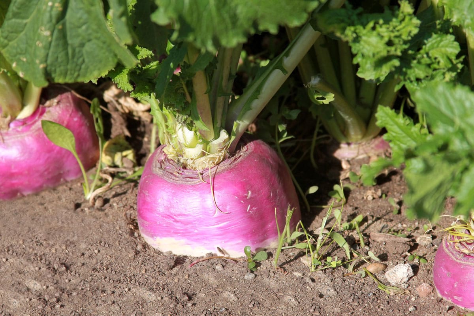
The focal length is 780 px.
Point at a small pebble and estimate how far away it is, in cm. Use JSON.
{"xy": [399, 273], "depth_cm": 52.7}
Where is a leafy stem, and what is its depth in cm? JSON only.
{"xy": [267, 85], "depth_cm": 54.1}
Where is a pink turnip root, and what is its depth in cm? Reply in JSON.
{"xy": [216, 207], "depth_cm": 53.9}
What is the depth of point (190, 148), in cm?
55.5
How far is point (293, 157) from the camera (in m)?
0.670
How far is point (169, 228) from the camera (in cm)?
55.4
